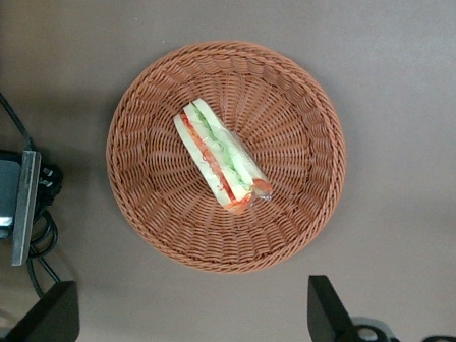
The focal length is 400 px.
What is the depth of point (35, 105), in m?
0.532
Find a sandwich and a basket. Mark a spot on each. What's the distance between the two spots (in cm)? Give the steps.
Sandwich: pixel (222, 154), depth ~ 43.6 cm
Basket: pixel (156, 224), depth ~ 51.9 cm
Offset in the image plane ~ 13.2 cm
Depth offset = 51.9 - 43.6 = 8.3 cm
Total distance = sqrt(offset in the image plane**2 + depth offset**2) = sqrt(13.2**2 + 8.3**2) = 15.6 cm
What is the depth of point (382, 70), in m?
0.505
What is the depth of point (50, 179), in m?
0.523
